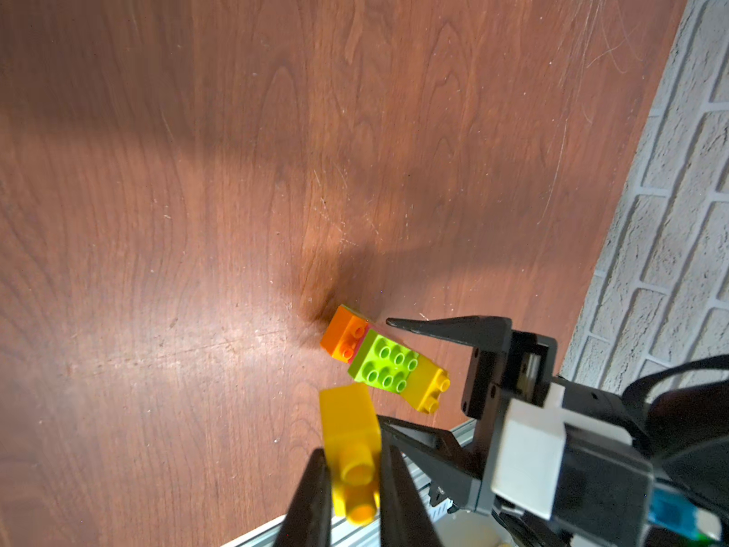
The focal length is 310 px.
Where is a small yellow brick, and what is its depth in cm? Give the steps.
Position in the image: (350, 446)
Edge pixels: (325, 457), (380, 452)
Span in pixels = sqrt((380 - 325)^2 + (457 - 452)^2) = 55 px
Physical span: about 1.4 cm
Depth = focal length * physical span / span in pixels = 310 * 1.4 / 55 = 7.9 cm
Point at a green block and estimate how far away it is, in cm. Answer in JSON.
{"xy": [382, 362], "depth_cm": 20.7}
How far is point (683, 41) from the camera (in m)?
0.49
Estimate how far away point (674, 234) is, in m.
0.51
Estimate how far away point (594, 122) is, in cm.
40.2
